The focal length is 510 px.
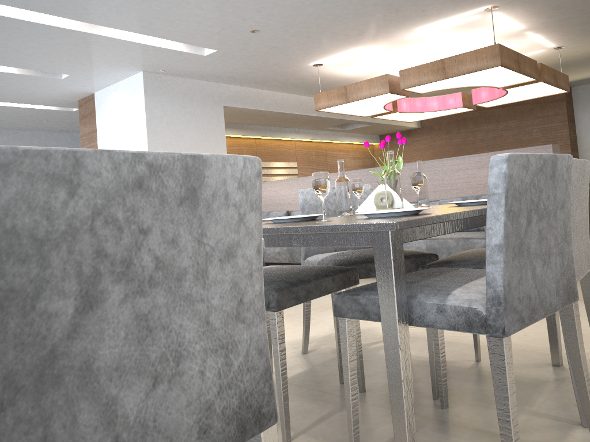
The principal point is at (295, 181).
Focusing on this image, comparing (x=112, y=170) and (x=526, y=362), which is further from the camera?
(x=526, y=362)

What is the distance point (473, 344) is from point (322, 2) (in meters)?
3.36

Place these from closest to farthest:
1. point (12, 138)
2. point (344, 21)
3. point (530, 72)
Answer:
point (344, 21) < point (530, 72) < point (12, 138)

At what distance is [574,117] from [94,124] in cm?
854

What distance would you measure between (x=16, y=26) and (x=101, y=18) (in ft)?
2.53

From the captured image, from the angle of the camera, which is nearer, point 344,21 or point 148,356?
point 148,356

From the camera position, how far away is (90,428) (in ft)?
1.65

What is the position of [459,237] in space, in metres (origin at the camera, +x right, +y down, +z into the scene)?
(1.24, 0.43, 3.83)

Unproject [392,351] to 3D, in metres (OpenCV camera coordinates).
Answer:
(0.22, 0.38, 1.13)

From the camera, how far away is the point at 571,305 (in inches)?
51.4

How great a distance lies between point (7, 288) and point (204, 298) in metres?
0.23

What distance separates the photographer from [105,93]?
698 cm

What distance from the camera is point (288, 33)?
5384 millimetres

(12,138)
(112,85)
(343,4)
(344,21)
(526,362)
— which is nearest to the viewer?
(526,362)

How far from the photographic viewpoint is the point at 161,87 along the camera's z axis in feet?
21.3

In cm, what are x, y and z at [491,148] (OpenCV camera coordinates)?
(398, -66, 1032)

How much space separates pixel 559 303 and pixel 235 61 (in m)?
5.47

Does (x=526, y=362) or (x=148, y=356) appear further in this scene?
(x=526, y=362)

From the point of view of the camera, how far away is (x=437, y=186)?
479cm

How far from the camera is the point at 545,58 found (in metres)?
7.38

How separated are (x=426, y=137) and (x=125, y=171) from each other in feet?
36.8

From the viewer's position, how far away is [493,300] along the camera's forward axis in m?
1.06

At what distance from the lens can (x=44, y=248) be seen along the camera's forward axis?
467mm
